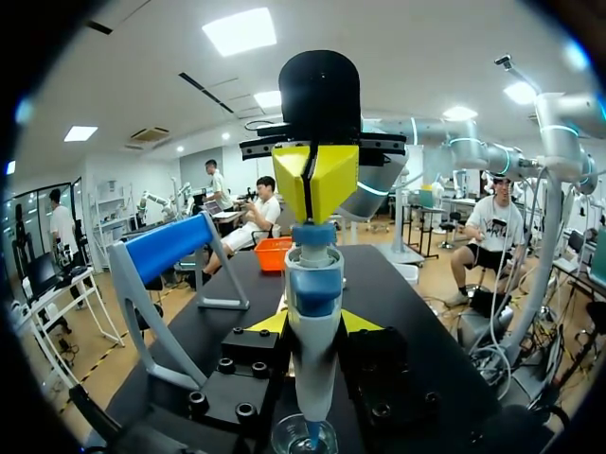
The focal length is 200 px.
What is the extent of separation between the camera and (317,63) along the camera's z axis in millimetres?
115

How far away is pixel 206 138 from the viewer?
3.946m

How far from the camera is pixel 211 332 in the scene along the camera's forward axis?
1.317ft

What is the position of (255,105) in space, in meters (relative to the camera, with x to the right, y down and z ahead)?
(-1.009, -2.329, 2.908)

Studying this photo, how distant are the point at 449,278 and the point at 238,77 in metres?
3.620

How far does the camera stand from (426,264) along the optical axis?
2404mm

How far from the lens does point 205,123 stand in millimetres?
3211

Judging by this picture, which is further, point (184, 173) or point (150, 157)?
point (184, 173)

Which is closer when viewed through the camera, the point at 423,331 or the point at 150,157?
the point at 423,331

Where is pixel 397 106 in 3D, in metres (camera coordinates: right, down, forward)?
(1.681, -2.580, 3.104)

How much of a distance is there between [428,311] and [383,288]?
0.166 meters

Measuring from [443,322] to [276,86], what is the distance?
349.3 cm

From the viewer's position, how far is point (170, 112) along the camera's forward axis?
2188mm

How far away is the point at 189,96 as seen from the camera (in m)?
1.968

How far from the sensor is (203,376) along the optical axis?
0.235 meters

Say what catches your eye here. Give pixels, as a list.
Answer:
- blue-and-white plastic pipette (312,293)

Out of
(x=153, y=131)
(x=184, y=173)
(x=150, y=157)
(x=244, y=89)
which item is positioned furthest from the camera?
(x=184, y=173)

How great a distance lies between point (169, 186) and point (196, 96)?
158.04 inches
